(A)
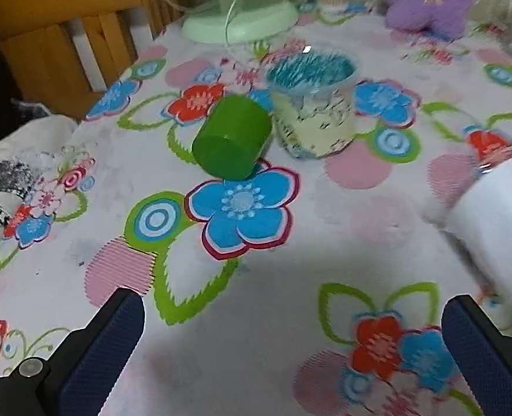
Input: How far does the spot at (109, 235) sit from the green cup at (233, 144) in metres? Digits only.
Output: 0.119
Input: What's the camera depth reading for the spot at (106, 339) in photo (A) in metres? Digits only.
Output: 0.090
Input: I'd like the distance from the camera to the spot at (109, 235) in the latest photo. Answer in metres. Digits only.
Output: 0.262
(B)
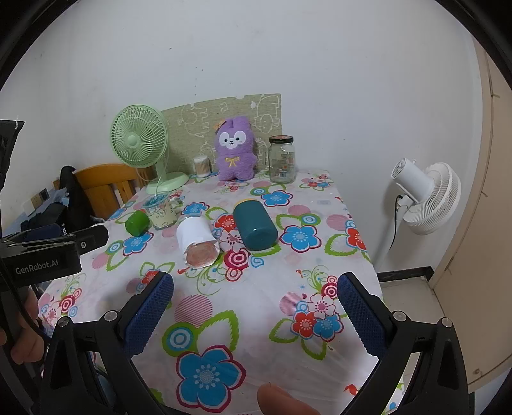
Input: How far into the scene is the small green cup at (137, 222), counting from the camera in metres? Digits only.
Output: 0.410
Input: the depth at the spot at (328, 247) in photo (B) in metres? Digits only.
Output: 0.341
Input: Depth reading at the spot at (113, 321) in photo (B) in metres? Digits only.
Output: 0.060
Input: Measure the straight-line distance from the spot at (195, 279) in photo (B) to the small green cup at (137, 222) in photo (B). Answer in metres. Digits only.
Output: 0.226
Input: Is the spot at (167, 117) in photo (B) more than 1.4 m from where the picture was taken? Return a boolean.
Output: False
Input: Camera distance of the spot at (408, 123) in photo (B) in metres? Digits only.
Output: 0.533
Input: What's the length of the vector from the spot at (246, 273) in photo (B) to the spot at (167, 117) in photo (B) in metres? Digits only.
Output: 0.675
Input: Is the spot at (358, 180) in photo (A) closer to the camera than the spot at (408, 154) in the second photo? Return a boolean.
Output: True
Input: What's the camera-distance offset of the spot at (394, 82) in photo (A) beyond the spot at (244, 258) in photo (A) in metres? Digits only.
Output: 0.110
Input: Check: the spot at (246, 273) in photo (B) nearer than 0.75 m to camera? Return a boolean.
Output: True
